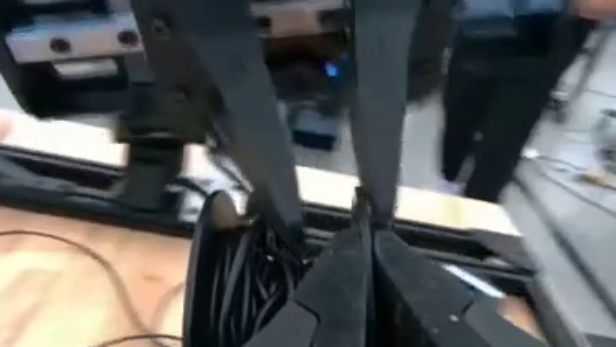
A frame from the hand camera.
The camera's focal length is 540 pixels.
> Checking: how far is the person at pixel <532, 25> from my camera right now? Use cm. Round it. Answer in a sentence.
Seen from the camera, the person at pixel <532, 25> lies at a depth of 18 centimeters.
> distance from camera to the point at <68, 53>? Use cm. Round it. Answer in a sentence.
The distance from the camera to the point at <68, 53> is 17 centimeters.
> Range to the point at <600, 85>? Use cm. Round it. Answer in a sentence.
The point at <600, 85> has a depth from the camera of 435 centimeters.
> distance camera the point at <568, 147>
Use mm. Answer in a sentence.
The camera is separated from the point at <568, 147> by 3430 millimeters.
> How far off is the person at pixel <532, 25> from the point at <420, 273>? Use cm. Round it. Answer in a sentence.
The vector from the point at <420, 273> to the person at pixel <532, 25> has a length of 14 centimeters.
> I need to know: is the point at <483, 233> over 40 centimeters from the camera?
yes
